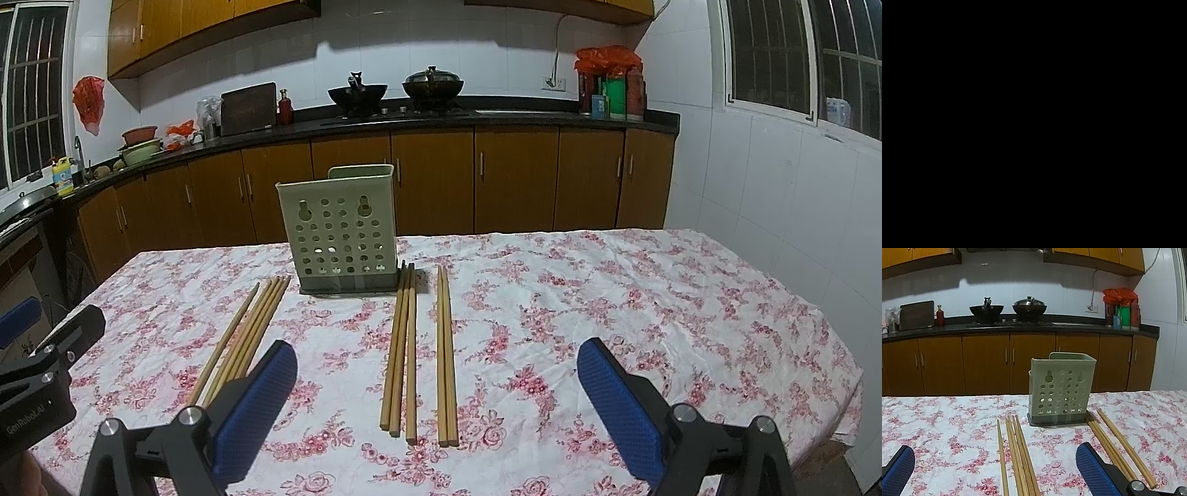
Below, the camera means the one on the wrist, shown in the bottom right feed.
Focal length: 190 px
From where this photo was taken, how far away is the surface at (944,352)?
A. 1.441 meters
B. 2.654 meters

A

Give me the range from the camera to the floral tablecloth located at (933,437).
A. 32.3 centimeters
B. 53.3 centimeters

A

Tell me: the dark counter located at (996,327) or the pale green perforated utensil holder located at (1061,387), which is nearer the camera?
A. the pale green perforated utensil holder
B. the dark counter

A

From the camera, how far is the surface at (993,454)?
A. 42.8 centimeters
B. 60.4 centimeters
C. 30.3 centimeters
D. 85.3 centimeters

C

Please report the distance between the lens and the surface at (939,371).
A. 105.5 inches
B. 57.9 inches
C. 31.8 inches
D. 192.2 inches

B

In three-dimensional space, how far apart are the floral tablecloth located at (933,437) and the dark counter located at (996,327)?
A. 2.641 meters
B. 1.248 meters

B

